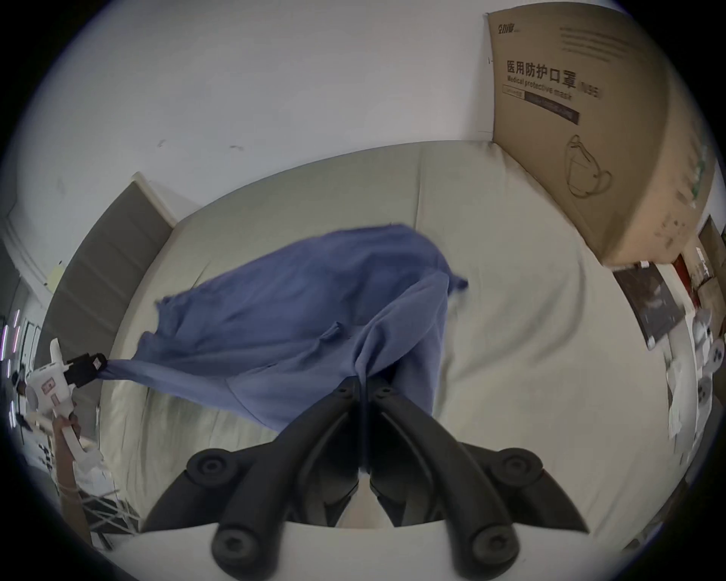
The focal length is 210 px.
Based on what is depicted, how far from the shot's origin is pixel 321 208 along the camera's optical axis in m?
0.448

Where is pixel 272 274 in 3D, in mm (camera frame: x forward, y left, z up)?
(342, 152, 28)

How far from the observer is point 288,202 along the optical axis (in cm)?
50.7

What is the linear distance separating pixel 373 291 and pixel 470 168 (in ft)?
1.394

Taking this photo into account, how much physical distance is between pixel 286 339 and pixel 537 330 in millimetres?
327

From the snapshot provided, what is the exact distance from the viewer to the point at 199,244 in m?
0.532

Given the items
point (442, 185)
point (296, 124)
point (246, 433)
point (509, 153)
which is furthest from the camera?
point (296, 124)

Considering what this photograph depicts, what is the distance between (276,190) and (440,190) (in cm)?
47.5

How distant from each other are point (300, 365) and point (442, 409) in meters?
0.166

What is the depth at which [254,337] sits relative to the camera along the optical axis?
0.940ft

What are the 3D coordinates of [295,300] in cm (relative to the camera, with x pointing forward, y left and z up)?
(30.5, 9.9, -1.4)

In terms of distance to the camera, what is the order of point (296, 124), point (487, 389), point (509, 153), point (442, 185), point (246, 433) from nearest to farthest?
1. point (487, 389)
2. point (246, 433)
3. point (442, 185)
4. point (509, 153)
5. point (296, 124)

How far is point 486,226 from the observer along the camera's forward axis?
316mm

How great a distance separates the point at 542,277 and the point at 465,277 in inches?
4.93

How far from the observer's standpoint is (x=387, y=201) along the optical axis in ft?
1.343

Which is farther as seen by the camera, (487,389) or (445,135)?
(445,135)

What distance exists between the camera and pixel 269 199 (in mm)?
553

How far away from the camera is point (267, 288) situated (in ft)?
1.079

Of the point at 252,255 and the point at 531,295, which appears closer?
the point at 531,295

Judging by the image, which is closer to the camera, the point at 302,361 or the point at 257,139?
the point at 302,361

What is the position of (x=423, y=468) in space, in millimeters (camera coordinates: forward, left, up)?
(47, -18, -52)

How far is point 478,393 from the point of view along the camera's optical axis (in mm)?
189

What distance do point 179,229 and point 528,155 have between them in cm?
133.5
